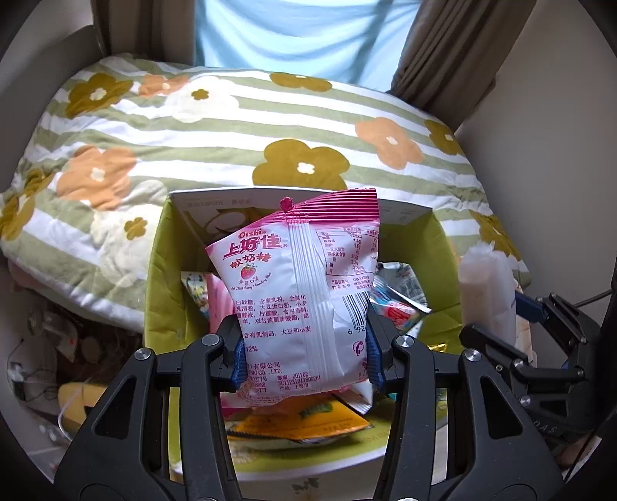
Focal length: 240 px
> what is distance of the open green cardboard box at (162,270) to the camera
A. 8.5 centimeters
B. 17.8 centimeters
B
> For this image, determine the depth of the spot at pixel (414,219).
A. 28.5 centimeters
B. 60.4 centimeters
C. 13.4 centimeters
A
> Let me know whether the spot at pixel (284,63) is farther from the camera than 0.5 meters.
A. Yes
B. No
A
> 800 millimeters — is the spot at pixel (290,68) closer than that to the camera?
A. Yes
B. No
B
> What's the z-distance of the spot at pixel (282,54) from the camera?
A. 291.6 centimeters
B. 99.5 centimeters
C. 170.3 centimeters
B
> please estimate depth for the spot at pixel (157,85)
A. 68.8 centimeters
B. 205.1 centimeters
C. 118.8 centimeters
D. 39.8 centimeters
A
